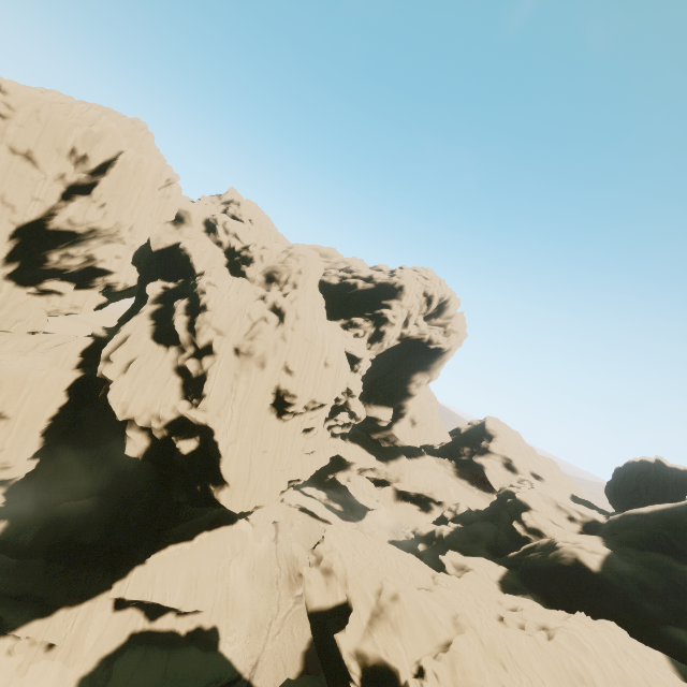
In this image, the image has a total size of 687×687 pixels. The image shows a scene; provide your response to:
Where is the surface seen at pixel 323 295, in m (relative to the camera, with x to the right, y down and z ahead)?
(-3.51, -8.44, 60.66)

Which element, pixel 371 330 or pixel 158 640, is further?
pixel 371 330

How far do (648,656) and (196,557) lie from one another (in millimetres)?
43475

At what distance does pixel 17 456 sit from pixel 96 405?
6.71 meters

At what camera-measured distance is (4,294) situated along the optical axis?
35.1m

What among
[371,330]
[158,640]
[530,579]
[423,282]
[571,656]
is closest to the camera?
[571,656]

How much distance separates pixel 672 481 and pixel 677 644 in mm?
35767

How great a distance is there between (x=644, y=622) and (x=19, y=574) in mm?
56594

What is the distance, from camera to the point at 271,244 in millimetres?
55656

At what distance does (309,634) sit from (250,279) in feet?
150

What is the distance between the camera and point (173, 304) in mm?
43594

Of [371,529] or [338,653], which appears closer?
[338,653]

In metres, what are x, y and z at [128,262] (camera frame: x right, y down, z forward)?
(-26.20, -9.87, 41.81)

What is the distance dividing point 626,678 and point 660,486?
47.6 metres

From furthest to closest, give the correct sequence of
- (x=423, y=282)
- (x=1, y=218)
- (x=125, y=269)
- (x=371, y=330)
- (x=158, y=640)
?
(x=423, y=282) → (x=371, y=330) → (x=125, y=269) → (x=158, y=640) → (x=1, y=218)

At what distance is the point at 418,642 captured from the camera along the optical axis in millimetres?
21781

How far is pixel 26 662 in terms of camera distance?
2761 centimetres

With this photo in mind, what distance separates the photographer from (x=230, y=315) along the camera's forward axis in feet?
136

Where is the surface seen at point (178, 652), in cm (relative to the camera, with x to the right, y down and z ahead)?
(-1640, 3072, 3419)

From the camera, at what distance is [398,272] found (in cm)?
6266

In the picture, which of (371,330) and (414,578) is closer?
(414,578)

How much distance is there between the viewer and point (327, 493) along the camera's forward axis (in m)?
64.9

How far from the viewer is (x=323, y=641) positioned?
25.2m
